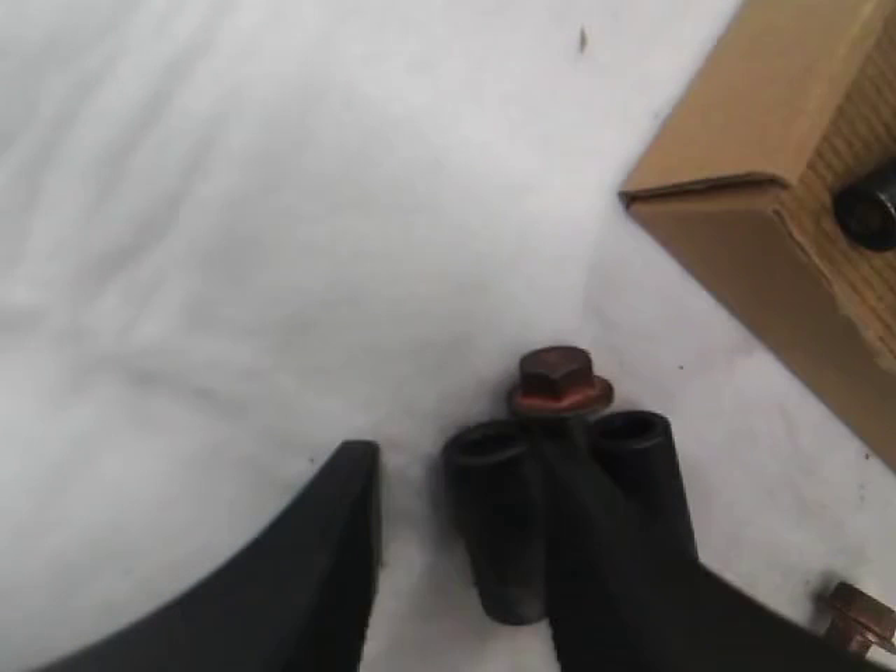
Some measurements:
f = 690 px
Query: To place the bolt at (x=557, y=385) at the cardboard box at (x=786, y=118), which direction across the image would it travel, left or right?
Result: Right
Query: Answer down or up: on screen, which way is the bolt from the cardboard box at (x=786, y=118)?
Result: Down
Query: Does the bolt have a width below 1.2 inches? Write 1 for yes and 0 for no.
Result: 1
